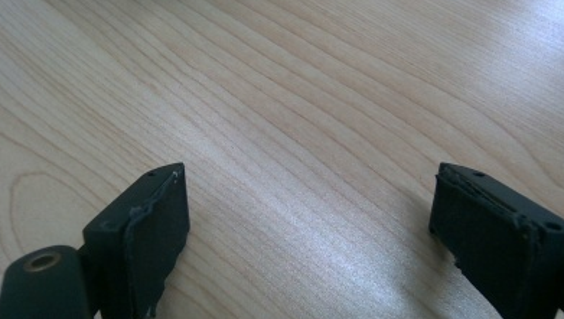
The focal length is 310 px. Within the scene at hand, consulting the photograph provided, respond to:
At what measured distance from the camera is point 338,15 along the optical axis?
6.06 inches

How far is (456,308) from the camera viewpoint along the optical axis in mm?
91

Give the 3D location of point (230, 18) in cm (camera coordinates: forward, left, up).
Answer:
(15.4, 2.5, 6.9)

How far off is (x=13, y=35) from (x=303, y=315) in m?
0.180

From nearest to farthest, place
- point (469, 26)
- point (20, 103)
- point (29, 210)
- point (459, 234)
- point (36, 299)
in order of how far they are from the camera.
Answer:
point (36, 299)
point (459, 234)
point (29, 210)
point (20, 103)
point (469, 26)

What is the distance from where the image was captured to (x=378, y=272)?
0.096 meters

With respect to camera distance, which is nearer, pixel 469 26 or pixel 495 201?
pixel 495 201

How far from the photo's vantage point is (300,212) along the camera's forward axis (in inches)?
4.14

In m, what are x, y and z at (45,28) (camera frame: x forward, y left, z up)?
(0.152, 0.115, 0.064)

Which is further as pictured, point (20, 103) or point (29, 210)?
point (20, 103)

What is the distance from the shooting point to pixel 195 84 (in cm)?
13.3

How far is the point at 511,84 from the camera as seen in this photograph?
0.432 feet

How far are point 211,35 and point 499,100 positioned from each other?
0.423 ft

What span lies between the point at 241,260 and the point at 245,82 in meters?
0.073

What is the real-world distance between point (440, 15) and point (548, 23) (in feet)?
0.165

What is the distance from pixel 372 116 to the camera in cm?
12.4

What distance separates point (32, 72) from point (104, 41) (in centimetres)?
3.3

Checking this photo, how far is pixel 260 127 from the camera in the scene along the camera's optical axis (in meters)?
0.122

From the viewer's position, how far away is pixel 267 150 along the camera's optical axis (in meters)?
0.117

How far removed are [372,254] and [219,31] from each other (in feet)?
0.392

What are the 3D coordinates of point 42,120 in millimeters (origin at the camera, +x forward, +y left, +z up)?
(124, 96, 16)

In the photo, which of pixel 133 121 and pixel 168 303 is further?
pixel 133 121

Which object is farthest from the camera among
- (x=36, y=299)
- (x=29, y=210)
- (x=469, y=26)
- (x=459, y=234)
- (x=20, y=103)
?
(x=469, y=26)
